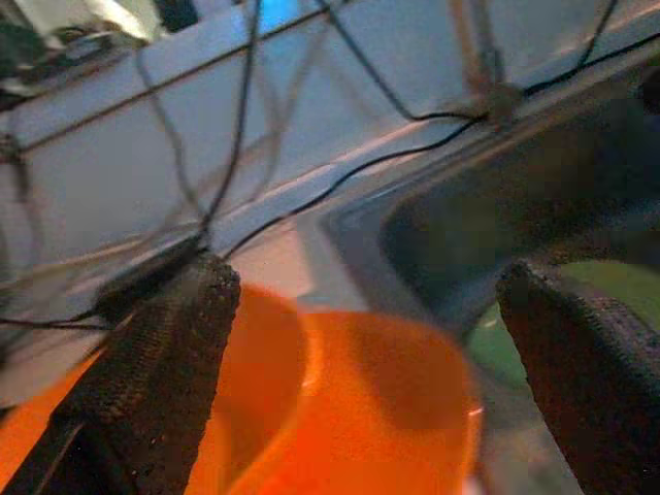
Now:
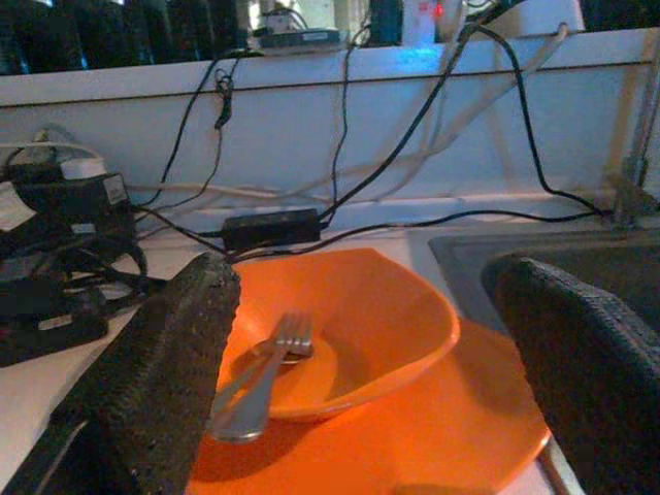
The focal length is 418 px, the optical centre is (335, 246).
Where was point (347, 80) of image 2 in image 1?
[152, 87]
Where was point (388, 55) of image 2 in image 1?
[185, 40]
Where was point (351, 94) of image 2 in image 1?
[165, 100]
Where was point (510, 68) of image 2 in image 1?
[318, 8]
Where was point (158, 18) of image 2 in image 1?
out of view
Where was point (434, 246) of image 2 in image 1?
[328, 225]
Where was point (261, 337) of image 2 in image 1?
hidden
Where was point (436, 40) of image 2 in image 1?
[235, 1]
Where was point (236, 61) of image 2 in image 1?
[10, 113]
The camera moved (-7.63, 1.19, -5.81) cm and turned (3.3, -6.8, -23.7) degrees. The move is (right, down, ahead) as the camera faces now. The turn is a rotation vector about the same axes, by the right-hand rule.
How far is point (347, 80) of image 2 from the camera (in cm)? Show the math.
Match in image 1: (152, 87)
Lens distortion: small
With the camera's turn undone = (152, 87) rotated by (-3.3, 6.8, 23.7) degrees = (279, 72)
Disparity in x = 279 - 347 = -68 px
Pixels from centre = 279 - 335 = -56 px
Depth = (focal length * move right - pixels from centre * move ahead) / disparity = (418 * (-7.63) - (-56) * (-5.81)) / (-68) = (-3189.34 - 325.36) / (-68) = -3514.7 / (-68) = 51.7 cm
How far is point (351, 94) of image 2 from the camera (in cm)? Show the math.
Match in image 1: (165, 100)
Lens distortion: small
With the camera's turn undone = (165, 100) rotated by (-3.3, 6.8, 23.7) degrees = (285, 87)
Disparity in x = 285 - 351 = -66 px
Pixels from centre = 285 - 335 = -50 px
Depth = (focal length * move right - pixels from centre * move ahead) / disparity = (418 * (-7.63) - (-50) * (-5.81)) / (-66) = (-3189.34 - 290.5) / (-66) = -3479.84 / (-66) = 52.7 cm
